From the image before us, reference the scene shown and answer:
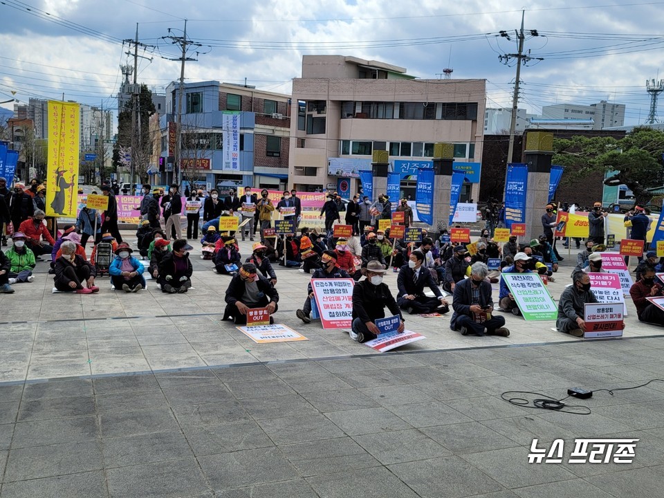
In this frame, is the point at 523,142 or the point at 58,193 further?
the point at 523,142

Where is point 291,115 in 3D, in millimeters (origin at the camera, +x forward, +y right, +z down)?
(55000, -3469, -11475)

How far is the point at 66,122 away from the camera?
17.4 meters

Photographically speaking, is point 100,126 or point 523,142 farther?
point 100,126

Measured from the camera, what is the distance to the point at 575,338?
10711 mm

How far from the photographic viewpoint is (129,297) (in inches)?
505

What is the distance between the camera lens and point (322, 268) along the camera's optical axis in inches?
462

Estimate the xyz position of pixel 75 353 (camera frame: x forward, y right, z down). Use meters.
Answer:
(8.47, -3.38, 1.37)

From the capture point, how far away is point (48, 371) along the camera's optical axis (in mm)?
7562

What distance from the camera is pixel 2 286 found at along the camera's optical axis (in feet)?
41.5

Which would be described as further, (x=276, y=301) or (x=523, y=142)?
(x=523, y=142)

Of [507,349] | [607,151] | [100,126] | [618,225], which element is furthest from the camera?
[100,126]

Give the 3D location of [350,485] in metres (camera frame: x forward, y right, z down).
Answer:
(4.92, 0.14, 1.81)

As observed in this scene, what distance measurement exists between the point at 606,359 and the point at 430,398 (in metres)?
3.76

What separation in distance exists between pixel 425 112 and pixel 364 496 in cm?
4942

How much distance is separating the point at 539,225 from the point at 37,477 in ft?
69.3

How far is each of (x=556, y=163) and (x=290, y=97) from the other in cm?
2933

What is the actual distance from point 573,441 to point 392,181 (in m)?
23.7

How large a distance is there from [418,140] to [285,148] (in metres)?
13.7

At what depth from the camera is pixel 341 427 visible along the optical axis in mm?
6109

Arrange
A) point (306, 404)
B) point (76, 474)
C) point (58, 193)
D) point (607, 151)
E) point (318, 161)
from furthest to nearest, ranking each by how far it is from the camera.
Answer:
point (318, 161) > point (607, 151) > point (58, 193) > point (306, 404) > point (76, 474)

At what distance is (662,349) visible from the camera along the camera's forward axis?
33.9 feet

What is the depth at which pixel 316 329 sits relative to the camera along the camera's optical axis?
1064 cm
